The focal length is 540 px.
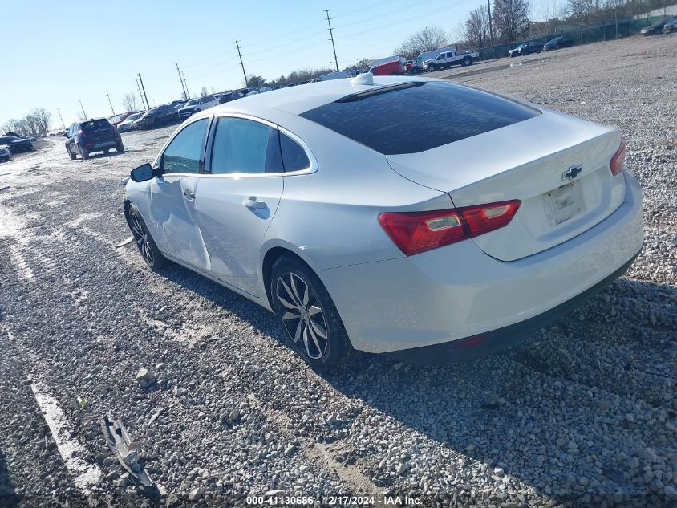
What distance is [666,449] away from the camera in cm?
236

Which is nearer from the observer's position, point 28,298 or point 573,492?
point 573,492

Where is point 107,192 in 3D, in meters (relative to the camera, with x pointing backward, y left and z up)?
(-12.73, 5.48, 1.47)

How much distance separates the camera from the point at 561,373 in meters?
3.00

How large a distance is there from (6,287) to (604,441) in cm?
673

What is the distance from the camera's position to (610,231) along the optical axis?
2886 mm

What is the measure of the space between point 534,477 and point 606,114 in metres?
9.66

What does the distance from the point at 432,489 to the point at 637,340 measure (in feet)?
5.37

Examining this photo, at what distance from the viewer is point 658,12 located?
6055cm

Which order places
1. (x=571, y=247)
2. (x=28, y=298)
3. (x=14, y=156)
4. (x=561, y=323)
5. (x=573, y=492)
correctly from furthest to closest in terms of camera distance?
(x=14, y=156), (x=28, y=298), (x=561, y=323), (x=571, y=247), (x=573, y=492)

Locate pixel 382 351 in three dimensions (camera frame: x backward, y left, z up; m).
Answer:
(-2.90, -0.24, -0.53)

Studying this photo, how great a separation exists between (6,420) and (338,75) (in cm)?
3840

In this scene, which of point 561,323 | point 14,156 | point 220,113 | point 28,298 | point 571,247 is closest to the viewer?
point 571,247

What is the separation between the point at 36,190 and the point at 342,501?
16643 mm

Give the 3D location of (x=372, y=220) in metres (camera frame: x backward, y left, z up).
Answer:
(-2.68, -0.17, 0.17)

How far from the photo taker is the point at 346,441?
112 inches

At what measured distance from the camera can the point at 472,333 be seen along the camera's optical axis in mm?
2586

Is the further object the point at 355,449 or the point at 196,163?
the point at 196,163

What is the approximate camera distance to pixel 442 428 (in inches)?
110

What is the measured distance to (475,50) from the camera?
66.3 meters

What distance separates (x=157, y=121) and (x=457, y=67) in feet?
98.3

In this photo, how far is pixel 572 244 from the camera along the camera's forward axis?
8.94ft
